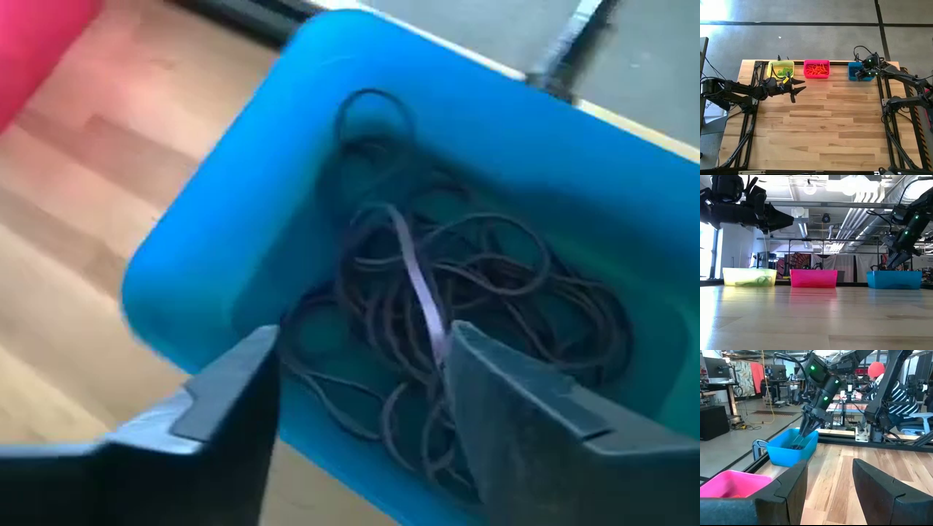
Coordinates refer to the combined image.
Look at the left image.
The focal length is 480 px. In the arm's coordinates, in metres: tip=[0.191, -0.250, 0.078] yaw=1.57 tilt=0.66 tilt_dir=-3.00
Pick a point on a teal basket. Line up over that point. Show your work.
Teal basket: at (229, 219)
Spot straight below the gripper: (372, 371)
Error right in the picture ≈ -0.050 m
Error up in the picture ≈ 0.051 m
Picture right, in the arm's axes = (cos(yaw), sin(yaw)) = (cos(1.57), sin(1.57)) = (0.001, 1.000)
Picture up, in the arm's axes = (-sin(yaw), cos(yaw)) = (-1.000, 0.001)
Move = error right × picture right + error up × picture up = -0.050 × (0.001, 1.000) + 0.051 × (-1.000, 0.001) = (-0.051, -0.050) m
New position = tip + move = (0.191, -0.250) + (-0.051, -0.050) = (0.140, -0.300) m
Length of the move = √((-0.051)² + (-0.050)²) = 0.071 m
Already lined up (within 0.02 m)? 0.071 ≥ 0.02, so no
